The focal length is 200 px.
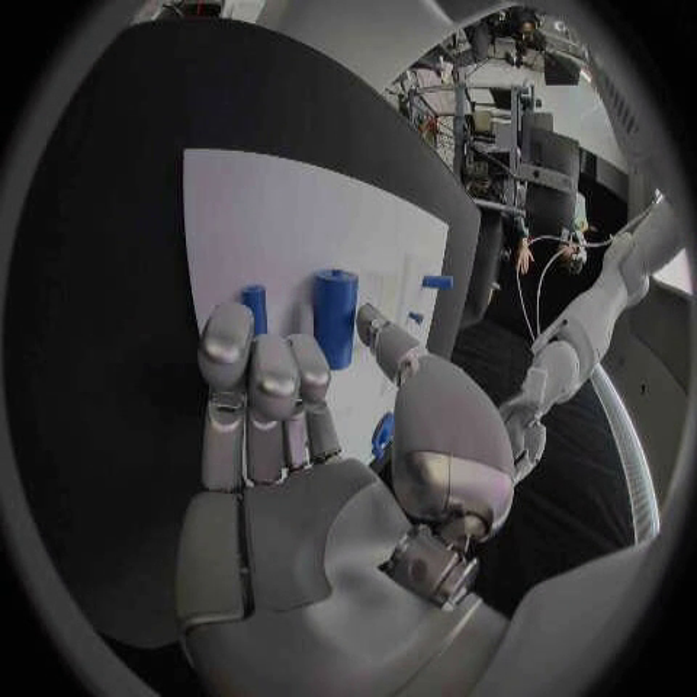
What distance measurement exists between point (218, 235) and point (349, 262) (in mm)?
106

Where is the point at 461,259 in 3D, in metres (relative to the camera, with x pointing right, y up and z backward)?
(0.303, 0.182, -0.427)

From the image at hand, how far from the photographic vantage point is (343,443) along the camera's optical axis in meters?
0.27

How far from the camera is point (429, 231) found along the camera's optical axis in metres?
0.25

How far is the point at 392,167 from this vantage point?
16.3 centimetres

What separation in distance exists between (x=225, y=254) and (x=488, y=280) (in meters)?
1.59

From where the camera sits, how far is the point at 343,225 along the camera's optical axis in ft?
0.48

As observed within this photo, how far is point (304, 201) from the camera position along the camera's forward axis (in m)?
0.12

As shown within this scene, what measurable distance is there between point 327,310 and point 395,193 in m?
0.14

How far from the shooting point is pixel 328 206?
0.428 feet

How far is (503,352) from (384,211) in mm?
2675

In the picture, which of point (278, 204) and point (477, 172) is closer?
point (278, 204)

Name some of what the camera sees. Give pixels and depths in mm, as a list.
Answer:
- upright blue cylinder (336, 314): 132 mm
- thinner blue peg (256, 305): 99 mm

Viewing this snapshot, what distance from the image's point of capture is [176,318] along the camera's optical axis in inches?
3.50

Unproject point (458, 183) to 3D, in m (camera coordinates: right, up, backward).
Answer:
(0.223, 0.255, -0.287)

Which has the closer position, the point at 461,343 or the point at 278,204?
the point at 278,204

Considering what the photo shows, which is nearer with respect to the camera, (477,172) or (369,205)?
(369,205)

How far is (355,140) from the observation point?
12.4 centimetres
